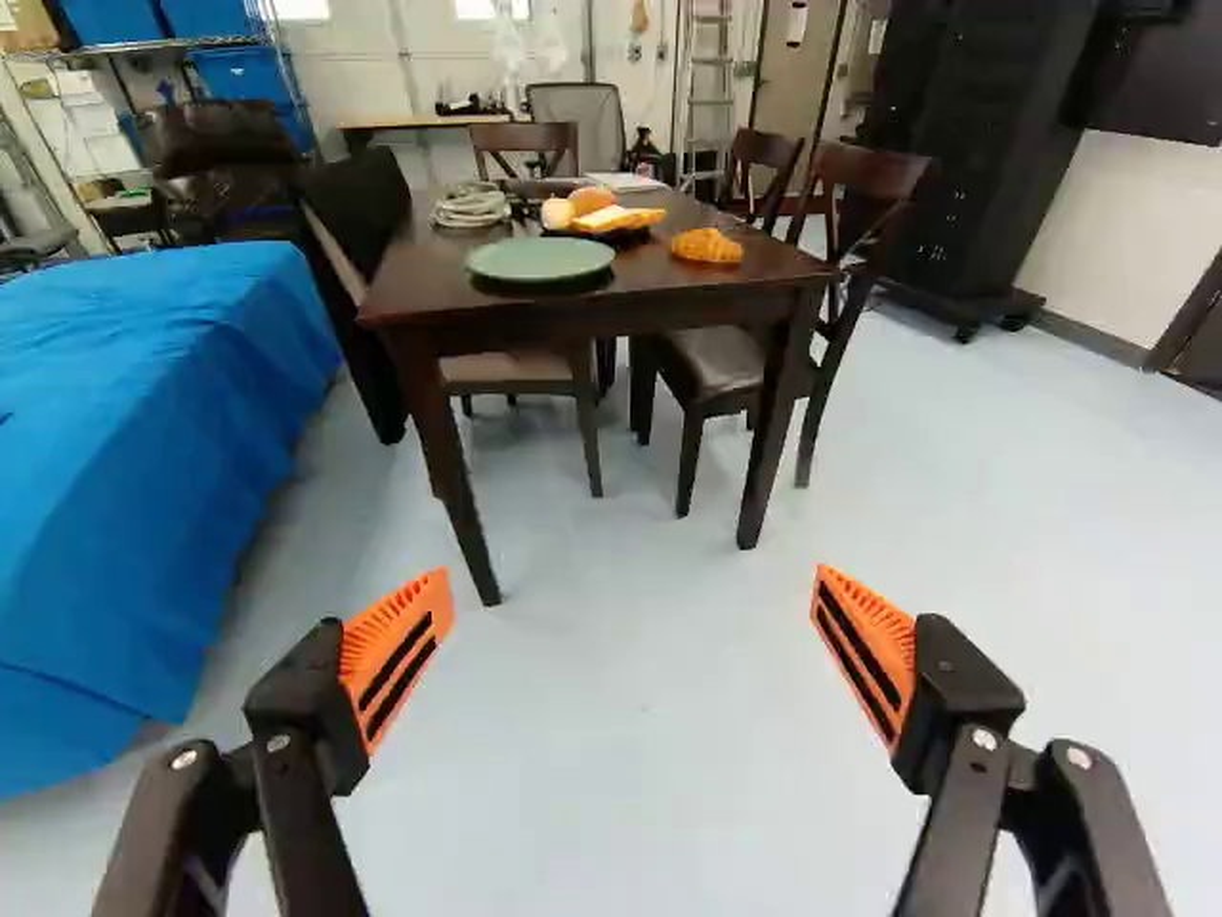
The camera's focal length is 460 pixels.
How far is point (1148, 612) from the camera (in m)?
1.06
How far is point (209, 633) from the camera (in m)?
0.92
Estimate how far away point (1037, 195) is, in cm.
203.3
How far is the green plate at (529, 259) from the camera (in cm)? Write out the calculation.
Real size ≈ 24.2 cm
Opposite edges: (466, 259), (611, 259)
Apparent size = 611 − 466 = 145 px
Distance from the camera = focal length × real size ÷ apparent size = 460 × 24.2 ÷ 145 = 76.8 cm
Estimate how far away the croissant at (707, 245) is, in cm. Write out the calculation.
Real size ≈ 11.8 cm
Opposite edges: (673, 245), (739, 245)
Apparent size = 739 − 673 = 66 px
Distance from the camera = focal length × real size ÷ apparent size = 460 × 11.8 ÷ 66 = 82.2 cm
